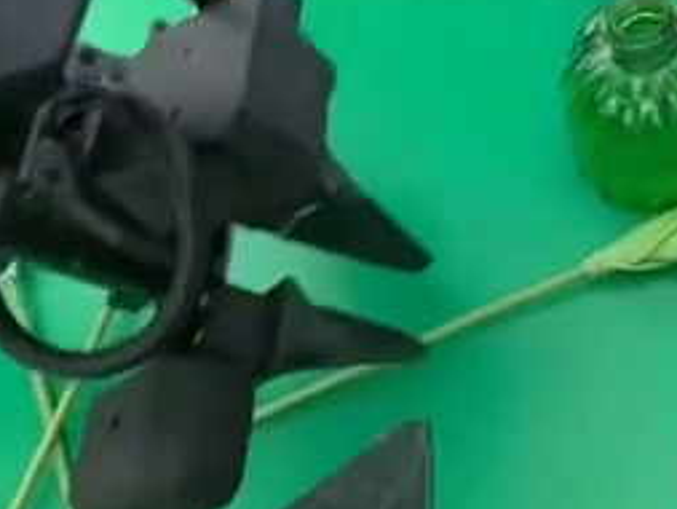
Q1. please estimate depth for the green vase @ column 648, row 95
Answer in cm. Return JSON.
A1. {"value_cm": 29}

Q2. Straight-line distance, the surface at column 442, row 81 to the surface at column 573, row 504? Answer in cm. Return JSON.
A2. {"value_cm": 20}

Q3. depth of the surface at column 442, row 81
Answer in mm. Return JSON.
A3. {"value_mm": 400}

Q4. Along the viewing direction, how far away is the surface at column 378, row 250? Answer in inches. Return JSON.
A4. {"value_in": 13}

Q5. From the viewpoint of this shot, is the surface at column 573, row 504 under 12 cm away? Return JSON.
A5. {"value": false}

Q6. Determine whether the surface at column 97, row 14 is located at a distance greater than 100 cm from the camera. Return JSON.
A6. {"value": false}

